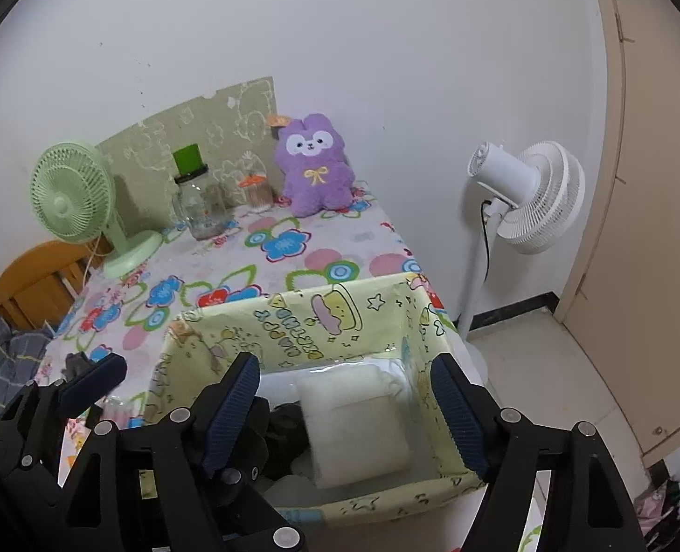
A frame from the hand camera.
Of the spot at pixel [104, 353] and the spot at pixel [116, 361], the one in front from the camera's view is the spot at pixel [116, 361].
The distance from the camera to the spot at pixel [400, 413] is eight inches.
Of the spot at pixel [196, 352] and the spot at pixel [146, 334], the more remote from the camera is the spot at pixel [146, 334].
Weighing the spot at pixel [503, 79] against the spot at pixel [406, 294] for camera distance, the nearer is the spot at pixel [406, 294].
